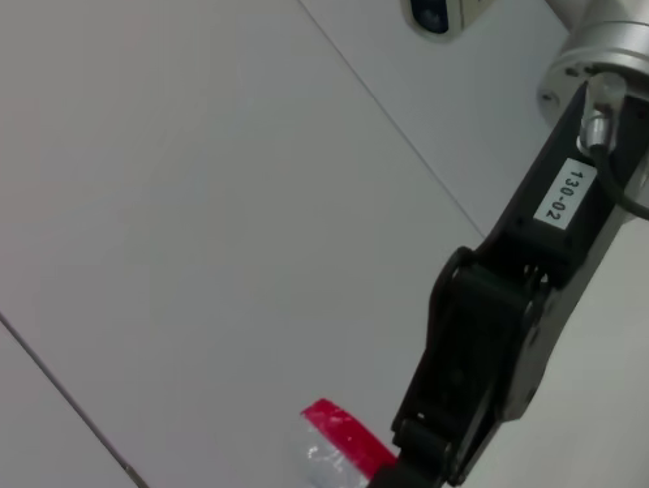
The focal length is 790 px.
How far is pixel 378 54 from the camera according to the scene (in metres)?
0.577

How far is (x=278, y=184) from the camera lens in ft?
1.695

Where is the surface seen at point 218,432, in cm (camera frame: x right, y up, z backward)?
(-5.9, -10.5, -44.0)

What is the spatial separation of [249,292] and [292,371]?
54 mm

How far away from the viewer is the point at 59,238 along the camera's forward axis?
0.431m

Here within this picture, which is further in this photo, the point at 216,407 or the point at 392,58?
the point at 392,58

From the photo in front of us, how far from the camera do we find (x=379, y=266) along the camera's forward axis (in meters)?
0.537

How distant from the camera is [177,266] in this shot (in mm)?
462

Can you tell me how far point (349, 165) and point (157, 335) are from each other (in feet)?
0.626

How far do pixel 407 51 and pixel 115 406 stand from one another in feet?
1.098

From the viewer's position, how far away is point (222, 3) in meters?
0.543

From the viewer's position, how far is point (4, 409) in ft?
1.257

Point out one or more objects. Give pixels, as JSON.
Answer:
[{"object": "red zipper", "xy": [332, 429]}]

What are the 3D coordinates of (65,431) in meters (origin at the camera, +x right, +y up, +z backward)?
(-0.130, -0.094, -0.396)

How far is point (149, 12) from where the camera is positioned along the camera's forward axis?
0.511 meters

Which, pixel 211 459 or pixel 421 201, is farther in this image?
pixel 421 201

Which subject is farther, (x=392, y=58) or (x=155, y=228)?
(x=392, y=58)

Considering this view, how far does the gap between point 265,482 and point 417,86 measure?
302mm
